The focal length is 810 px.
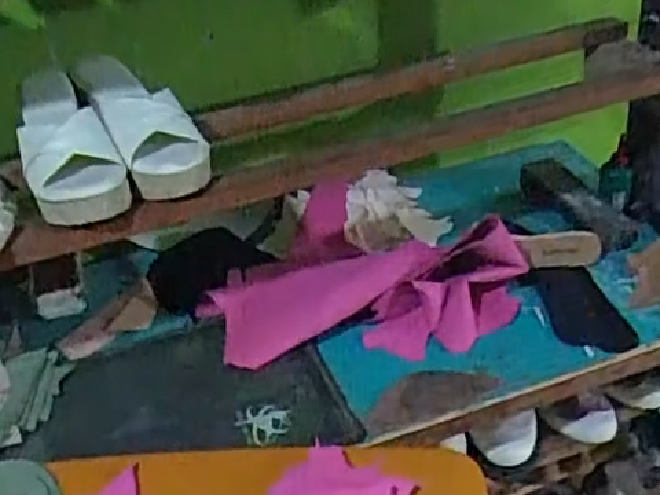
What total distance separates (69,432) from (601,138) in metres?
0.847

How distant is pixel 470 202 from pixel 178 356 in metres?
0.510

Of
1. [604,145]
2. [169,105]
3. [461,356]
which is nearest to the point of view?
[169,105]

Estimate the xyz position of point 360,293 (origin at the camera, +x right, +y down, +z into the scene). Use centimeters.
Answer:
(3.7, 5.5, 97.3)

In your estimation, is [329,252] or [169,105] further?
[329,252]

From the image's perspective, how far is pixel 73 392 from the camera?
36.87 inches

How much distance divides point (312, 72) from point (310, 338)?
0.442 metres

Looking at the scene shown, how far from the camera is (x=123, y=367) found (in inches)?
38.10

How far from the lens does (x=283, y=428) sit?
0.872m

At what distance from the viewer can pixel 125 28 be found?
40.91 inches

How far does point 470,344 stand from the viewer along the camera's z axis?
974mm

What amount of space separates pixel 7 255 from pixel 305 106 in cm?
42.3

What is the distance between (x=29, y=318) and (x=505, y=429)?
647 millimetres

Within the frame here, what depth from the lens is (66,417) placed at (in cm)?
92.3

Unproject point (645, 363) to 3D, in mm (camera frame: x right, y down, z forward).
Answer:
(368, 136, 959)

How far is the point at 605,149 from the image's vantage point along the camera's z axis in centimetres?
123.5

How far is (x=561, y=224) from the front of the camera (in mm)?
1121

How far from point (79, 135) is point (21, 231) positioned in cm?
10.6

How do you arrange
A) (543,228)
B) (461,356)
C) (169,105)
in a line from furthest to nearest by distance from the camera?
(543,228)
(461,356)
(169,105)

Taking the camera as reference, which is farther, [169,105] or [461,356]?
[461,356]

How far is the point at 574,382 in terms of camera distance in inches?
36.49

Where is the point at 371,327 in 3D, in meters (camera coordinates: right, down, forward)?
(0.050, 0.097, 0.983)

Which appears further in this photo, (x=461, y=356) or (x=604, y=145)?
(x=604, y=145)
